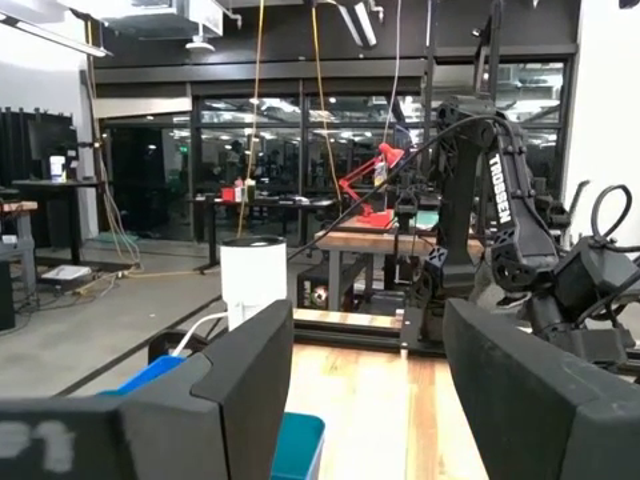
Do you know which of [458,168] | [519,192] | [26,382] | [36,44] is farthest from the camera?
[36,44]

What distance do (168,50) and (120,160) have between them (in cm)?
139.9

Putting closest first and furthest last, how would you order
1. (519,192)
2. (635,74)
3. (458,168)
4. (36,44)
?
1. (519,192)
2. (458,168)
3. (635,74)
4. (36,44)

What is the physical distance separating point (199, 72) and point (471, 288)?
15.895 feet

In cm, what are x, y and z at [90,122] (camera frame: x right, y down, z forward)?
(-257.4, -132.3, 491.0)

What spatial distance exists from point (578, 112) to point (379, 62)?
197.1 cm

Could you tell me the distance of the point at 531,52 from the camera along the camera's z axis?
4191 mm

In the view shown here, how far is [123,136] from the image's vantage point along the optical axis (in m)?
5.151

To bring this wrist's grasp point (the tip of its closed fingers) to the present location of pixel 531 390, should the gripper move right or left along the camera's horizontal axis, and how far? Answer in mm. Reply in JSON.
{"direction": "right", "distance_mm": 20}

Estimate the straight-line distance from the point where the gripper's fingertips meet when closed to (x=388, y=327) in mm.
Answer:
729

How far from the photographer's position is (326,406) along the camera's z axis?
57.0cm

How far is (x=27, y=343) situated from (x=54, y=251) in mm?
2128

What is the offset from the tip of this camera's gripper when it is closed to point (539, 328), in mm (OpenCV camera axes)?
(241, 83, 380)

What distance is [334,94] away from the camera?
455.3 cm

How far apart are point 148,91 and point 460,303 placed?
18.193ft

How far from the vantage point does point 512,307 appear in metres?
0.565

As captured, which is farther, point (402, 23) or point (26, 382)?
point (402, 23)

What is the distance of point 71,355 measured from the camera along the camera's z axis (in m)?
2.631

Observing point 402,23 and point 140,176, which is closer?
point 402,23

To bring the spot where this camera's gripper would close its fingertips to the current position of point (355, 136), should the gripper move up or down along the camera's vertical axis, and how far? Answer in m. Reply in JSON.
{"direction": "up", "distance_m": 1.102}

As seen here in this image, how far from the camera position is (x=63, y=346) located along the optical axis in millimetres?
2763

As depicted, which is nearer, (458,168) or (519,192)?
(519,192)

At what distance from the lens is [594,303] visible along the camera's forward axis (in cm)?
44.5

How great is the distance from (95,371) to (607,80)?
184.38 inches

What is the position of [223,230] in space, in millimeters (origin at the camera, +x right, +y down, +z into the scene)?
(-1079, -111, 4899)

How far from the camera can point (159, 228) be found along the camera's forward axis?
206.16 inches

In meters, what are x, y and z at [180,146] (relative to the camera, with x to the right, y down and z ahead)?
(-1.591, -1.078, 5.011)
